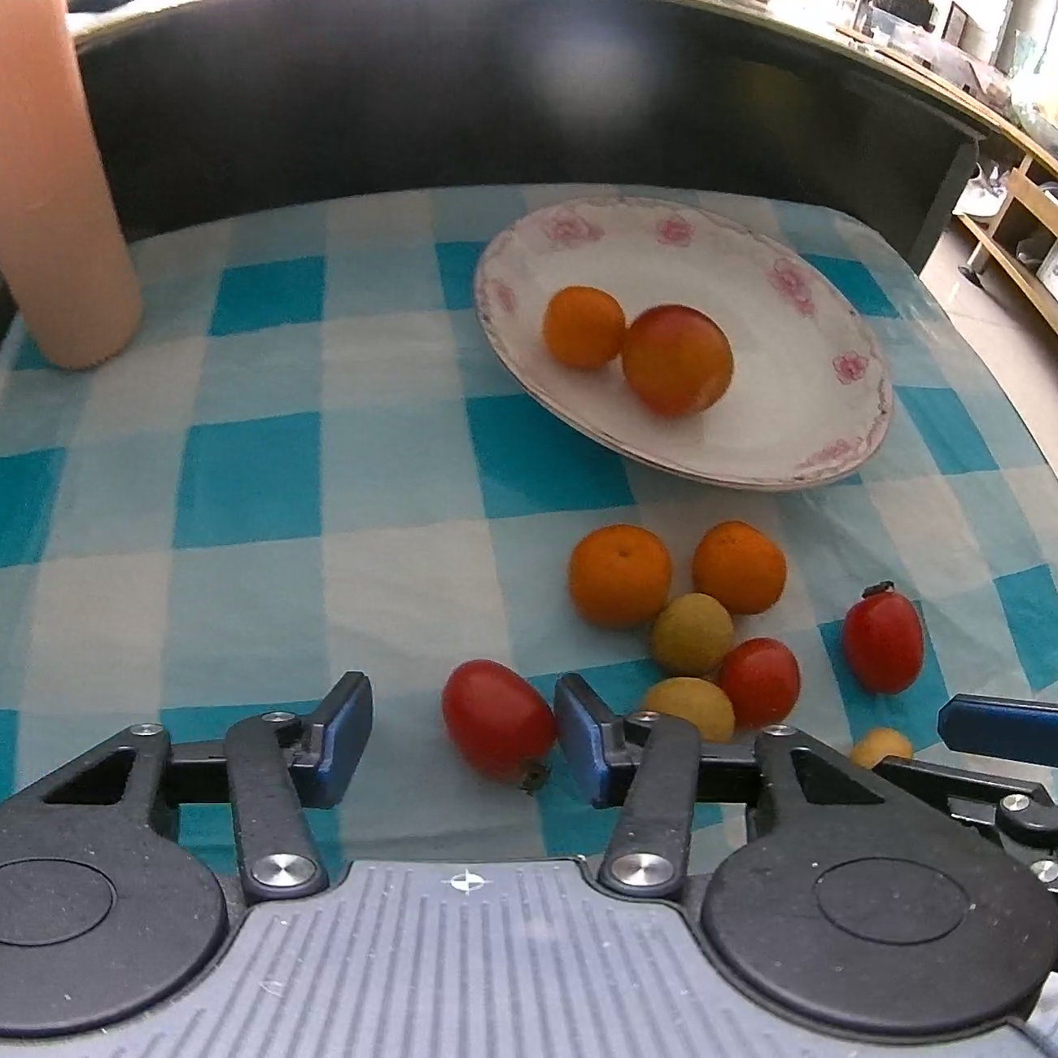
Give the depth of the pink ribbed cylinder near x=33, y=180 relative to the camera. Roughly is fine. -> The depth is 15 cm.
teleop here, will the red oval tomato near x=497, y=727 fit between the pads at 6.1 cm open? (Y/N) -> Y
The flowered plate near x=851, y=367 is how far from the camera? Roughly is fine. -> It's 23 cm away.
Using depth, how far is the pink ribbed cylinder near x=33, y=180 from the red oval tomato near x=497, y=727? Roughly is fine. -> Estimated: 25 cm.
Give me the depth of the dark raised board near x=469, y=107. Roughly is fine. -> Depth: 26 cm.
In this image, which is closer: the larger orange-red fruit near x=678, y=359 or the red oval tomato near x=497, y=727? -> That would be the red oval tomato.
